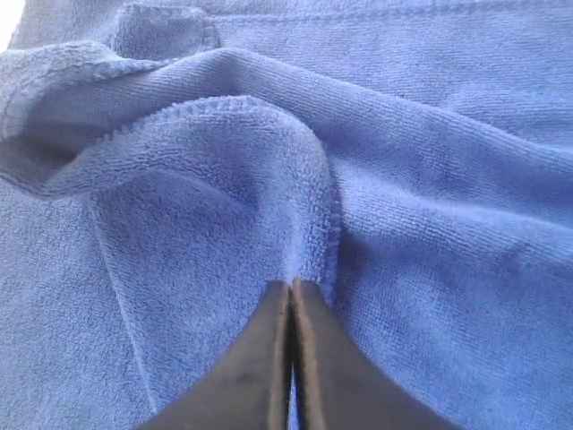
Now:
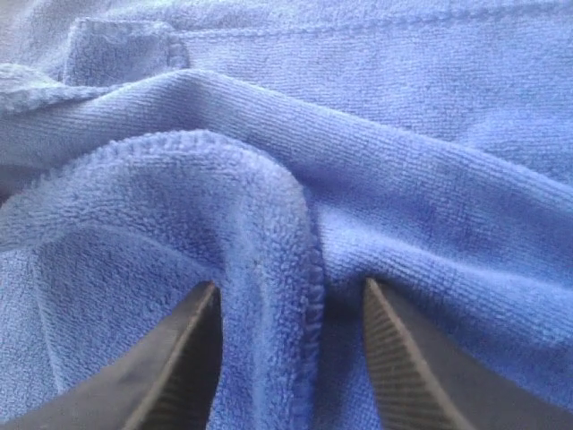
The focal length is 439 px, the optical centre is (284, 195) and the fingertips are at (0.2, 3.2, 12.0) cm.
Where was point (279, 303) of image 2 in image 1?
[308, 226]
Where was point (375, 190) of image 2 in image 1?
[377, 144]
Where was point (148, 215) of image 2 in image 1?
[203, 162]
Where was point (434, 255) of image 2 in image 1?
[421, 195]
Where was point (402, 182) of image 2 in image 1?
[398, 137]
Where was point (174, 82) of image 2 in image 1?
[217, 58]
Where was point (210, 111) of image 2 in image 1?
[245, 82]
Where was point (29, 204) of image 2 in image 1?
[105, 153]
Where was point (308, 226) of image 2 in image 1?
[328, 170]
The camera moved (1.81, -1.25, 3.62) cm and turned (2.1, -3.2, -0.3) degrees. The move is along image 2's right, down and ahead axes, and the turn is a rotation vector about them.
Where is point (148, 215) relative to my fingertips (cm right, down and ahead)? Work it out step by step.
Match in image 1: (203, 162)
Lens distortion: small
With the camera's turn undone = (203, 162) rotated by (-2.1, 3.2, 0.3) degrees = (228, 178)
Parallax in x = 228 - 148 = 80 px
Pixels from centre = 228 - 284 = -56 px
Depth = (focal length · move right - pixels from centre · move ahead) / parallax = (439 · 1.81 - (-56) · 3.62) / 80 = (794.59 - (-202.72)) / 80 = 997.31 / 80 = 12.5 cm
Right of the camera = (x - centre x) · depth / focal length = (148 - 284) · 12.5 / 439 = -3.9 cm
Down from the camera = (y - centre y) · depth / focal length = (215 - 195) · 12.5 / 439 = 0.6 cm
Offset = (right, down, depth) - fingertips = (-3.9, 0.6, 12.5) - (0.2, 3.2, 12.0) = (-4.1, -2.6, 0.5) cm
Between the fingers? no
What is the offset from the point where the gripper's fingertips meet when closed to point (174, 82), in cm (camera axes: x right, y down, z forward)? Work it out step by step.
Match in image 1: (217, 58)
Lens distortion: small
With the camera's turn undone = (217, 58) rotated by (-2.1, 3.2, 0.3) degrees = (243, 76)
Parallax in x = 243 - 174 = 69 px
Pixels from centre = 243 - 284 = -41 px
Depth = (focal length · move right - pixels from centre · move ahead) / parallax = (439 · 1.81 - (-41) · 3.62) / 69 = (794.59 - (-148.42)) / 69 = 943.01 / 69 = 13.7 cm
Right of the camera = (x - centre x) · depth / focal length = (174 - 284) · 13.7 / 439 = -3.4 cm
Down from the camera = (y - centre y) · depth / focal length = (82 - 195) · 13.7 / 439 = -3.5 cm
Offset = (right, down, depth) - fingertips = (-3.4, -3.5, 13.7) - (0.2, 3.2, 12.0) = (-3.6, -6.7, 1.7) cm
Between the fingers? no
